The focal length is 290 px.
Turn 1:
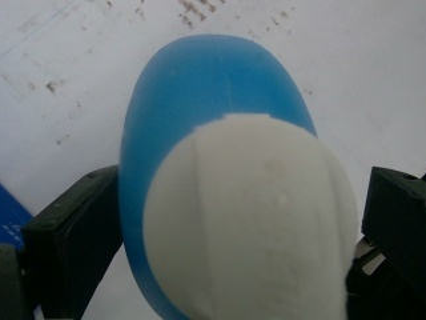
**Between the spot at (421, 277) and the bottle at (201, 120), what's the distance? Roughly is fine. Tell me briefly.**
Around 7cm.

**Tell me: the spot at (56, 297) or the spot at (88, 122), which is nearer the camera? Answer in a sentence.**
That's the spot at (56, 297).

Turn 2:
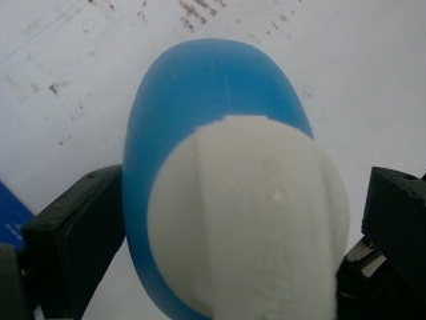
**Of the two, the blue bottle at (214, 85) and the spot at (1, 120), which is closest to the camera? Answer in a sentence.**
The blue bottle at (214, 85) is nearer.

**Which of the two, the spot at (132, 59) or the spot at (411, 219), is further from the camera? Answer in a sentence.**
It would be the spot at (132, 59).

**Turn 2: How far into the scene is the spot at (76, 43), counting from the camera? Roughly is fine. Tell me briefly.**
23cm, roughly.

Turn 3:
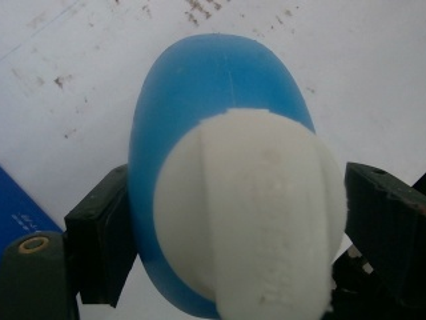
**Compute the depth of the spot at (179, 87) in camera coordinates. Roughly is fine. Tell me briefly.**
About 7cm from the camera.

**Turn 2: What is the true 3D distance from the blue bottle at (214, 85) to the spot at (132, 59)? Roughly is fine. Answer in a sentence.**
I get 19cm.

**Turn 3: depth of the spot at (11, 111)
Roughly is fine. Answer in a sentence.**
It's 22cm away.

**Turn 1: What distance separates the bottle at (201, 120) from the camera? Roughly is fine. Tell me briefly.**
5cm.

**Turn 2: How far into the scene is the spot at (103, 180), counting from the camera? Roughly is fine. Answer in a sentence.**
The depth is 9cm.

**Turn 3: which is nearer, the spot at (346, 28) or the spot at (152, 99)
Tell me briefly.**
The spot at (152, 99).

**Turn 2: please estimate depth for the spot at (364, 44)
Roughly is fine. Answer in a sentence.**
I'd estimate 25cm.

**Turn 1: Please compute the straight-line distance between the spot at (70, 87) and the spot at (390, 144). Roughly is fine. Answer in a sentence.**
I get 27cm.

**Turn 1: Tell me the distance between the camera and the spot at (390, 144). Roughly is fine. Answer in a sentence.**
Its depth is about 25cm.

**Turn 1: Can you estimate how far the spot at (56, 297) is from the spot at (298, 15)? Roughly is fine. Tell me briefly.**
Roughly 26cm in a straight line.

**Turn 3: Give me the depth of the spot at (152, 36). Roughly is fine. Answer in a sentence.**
I'd say 23cm.

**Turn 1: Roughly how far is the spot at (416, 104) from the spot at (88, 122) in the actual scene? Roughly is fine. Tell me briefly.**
28cm or so.

